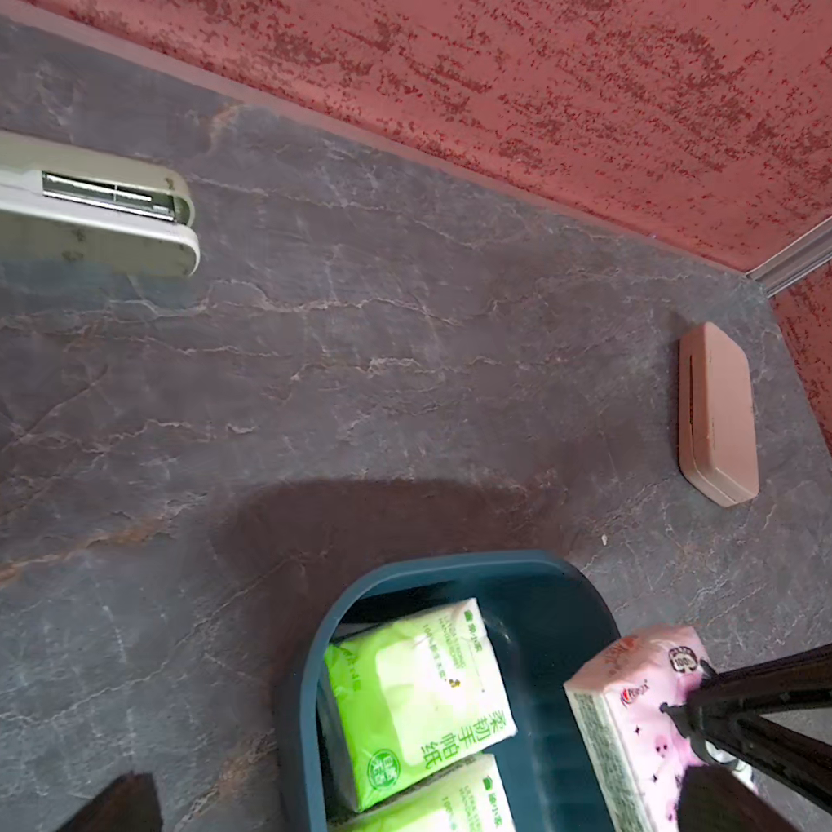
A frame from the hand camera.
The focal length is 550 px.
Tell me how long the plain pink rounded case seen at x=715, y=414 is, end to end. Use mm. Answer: 165 mm
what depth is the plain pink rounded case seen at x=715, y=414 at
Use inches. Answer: 18.5 in
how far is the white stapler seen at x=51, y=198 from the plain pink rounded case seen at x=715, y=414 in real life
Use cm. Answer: 47.5 cm
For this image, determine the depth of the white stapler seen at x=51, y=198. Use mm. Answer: 227 mm
